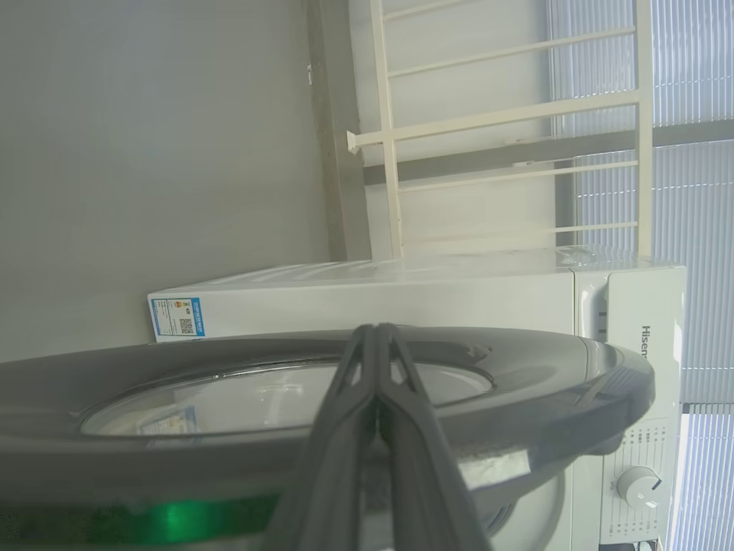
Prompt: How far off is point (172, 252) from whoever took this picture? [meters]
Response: Roughly 0.721 meters from the viewpoint.

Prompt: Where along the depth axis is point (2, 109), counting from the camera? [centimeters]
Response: 48.2 centimeters from the camera.

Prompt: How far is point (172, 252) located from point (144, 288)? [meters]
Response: I'd say 0.090 meters.

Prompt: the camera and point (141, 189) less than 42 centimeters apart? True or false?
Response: False.

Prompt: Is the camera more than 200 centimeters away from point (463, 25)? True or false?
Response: False.

